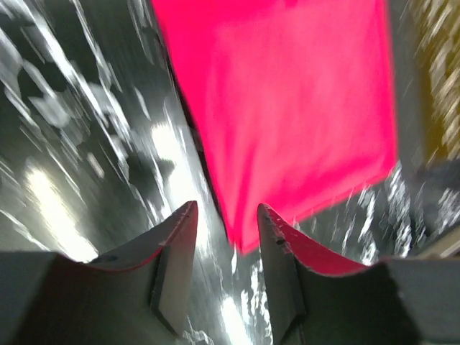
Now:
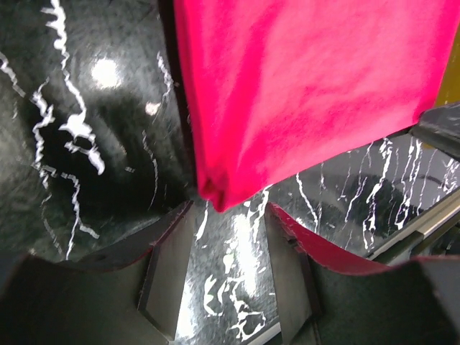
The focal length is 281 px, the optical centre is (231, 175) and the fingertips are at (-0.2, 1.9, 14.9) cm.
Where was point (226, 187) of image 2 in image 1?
[241, 235]
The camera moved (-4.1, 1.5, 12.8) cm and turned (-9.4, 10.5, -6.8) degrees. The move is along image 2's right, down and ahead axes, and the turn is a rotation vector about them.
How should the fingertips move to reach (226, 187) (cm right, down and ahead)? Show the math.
Same point in image 1: (241, 235)
Lens distortion: small
With the camera's turn undone = (241, 235) rotated by (9.4, -10.5, 6.8) degrees = (185, 186)
Disparity in x = 185 - 226 = -41 px
Pixels from centre = 185 - 231 = -46 px
Depth = (focal length * move right - pixels from centre * move ahead) / disparity = (281 * (-4.1) - (-46) * 12.8) / (-41) = (-1152.1 - (-588.8)) / (-41) = -563.3 / (-41) = 13.7 cm
Right of the camera = (x - centre x) * depth / focal length = (226 - 231) * 13.7 / 281 = -0.2 cm
Down from the camera = (y - centre y) * depth / focal length = (187 - 175) * 13.7 / 281 = 0.6 cm
From the fingertips = (right, down, depth) - fingertips = (-0.2, 0.6, 13.7) - (-0.2, 1.9, 14.9) = (0.0, -1.3, -1.2) cm
Between the fingers? maybe
